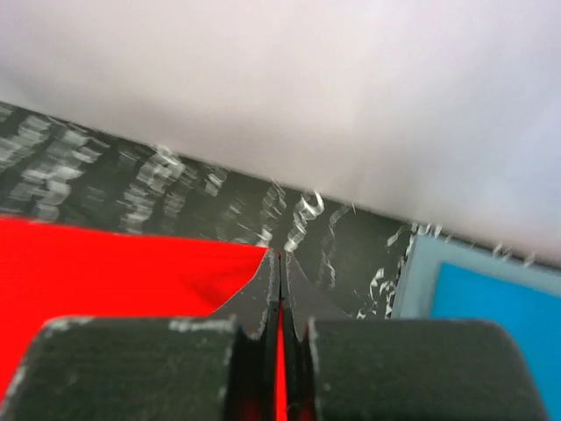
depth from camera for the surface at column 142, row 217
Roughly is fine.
The depth is 0.44 metres.

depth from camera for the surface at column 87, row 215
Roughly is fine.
The depth is 0.45 metres.

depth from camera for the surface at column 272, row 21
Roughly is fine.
The depth is 0.24 metres.

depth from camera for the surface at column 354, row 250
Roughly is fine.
The depth is 0.40 metres.

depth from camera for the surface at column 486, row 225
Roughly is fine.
The depth is 0.36 metres.

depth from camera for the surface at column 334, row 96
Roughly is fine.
The depth is 0.28 metres.

